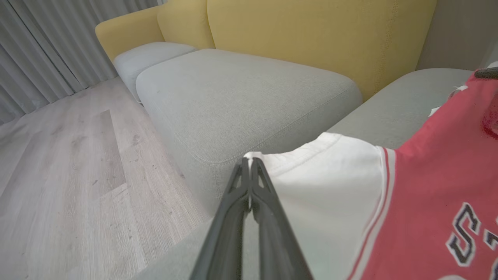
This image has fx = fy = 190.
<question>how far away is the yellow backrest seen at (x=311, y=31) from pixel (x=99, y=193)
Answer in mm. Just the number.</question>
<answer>1169</answer>
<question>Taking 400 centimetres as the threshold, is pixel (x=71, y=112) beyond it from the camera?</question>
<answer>no</answer>
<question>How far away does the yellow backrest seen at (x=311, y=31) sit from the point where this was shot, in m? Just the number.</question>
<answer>0.685</answer>
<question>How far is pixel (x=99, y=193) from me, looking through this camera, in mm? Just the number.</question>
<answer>900</answer>
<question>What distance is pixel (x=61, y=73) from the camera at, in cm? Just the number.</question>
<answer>235.4</answer>
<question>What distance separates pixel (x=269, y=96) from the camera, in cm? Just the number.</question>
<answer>53.2</answer>
